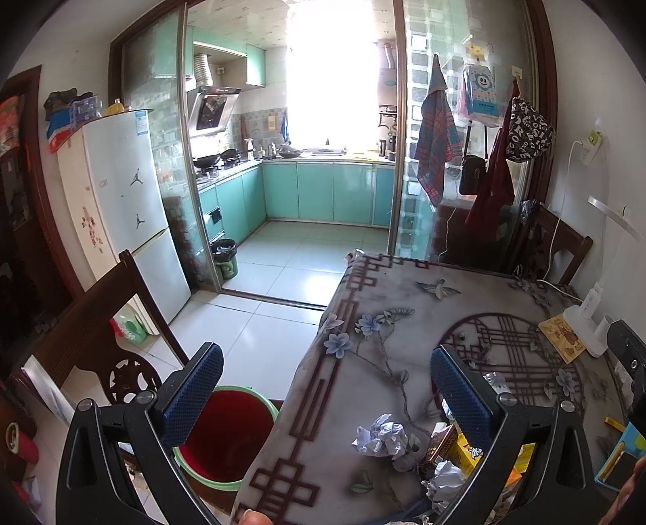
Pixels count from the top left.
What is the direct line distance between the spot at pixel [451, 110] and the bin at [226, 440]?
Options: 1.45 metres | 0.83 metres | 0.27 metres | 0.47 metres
1.45 metres
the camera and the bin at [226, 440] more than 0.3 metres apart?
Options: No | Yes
Yes
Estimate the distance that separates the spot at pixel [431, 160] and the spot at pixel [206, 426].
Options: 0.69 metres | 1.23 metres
1.23 metres
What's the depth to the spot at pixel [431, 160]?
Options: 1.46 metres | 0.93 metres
0.93 metres
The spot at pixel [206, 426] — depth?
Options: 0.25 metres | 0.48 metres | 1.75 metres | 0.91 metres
0.48 metres
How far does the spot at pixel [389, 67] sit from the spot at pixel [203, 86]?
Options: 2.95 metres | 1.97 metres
1.97 metres
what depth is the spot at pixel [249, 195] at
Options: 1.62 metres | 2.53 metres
2.53 metres
